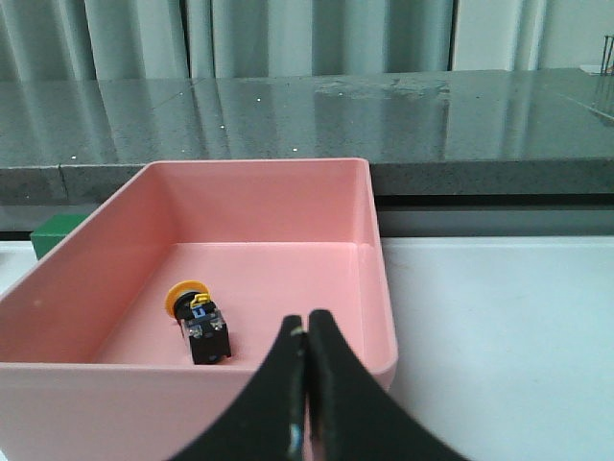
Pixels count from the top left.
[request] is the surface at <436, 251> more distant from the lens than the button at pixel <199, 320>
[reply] yes
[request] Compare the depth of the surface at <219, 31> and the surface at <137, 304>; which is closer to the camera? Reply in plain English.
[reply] Closer: the surface at <137, 304>
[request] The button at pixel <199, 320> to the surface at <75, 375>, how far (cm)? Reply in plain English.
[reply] I get 13.0 cm.
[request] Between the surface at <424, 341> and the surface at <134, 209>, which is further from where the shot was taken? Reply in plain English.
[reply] Looks like the surface at <134, 209>.
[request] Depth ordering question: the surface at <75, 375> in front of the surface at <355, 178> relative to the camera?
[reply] yes
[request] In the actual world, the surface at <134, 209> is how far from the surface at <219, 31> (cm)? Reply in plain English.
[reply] It comes to 70.3 cm.
